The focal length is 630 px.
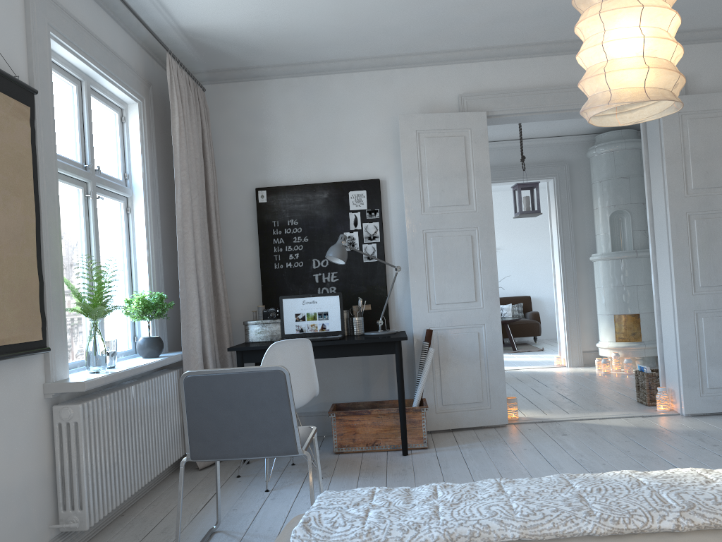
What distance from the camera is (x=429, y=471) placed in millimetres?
3605

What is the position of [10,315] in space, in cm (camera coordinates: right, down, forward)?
(-136, 13, 244)

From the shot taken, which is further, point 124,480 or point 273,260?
point 273,260

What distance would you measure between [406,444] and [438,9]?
2780 mm

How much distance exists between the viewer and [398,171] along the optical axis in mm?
4765

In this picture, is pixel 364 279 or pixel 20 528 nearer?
pixel 20 528

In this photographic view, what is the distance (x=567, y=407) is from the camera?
5185mm

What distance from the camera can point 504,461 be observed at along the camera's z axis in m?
3.72

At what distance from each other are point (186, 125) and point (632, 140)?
5209mm

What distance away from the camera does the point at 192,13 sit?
3.81m

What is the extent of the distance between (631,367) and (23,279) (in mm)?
6072

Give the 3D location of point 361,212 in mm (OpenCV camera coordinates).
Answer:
(3, -531, 4716)

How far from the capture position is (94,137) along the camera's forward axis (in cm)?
359

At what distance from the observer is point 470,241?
4626 mm

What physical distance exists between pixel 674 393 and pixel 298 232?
3.09 meters

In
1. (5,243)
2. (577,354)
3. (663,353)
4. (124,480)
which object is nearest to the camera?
(5,243)

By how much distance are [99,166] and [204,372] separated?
5.63ft

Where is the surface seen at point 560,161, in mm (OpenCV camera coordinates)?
(2456, -1493, 7709)

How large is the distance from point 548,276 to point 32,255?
403 inches

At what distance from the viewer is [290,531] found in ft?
4.56

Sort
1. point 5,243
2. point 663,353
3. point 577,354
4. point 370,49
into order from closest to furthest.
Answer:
point 5,243 < point 370,49 < point 663,353 < point 577,354

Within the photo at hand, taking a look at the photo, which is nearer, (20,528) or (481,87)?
(20,528)

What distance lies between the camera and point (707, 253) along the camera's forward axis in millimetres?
4561
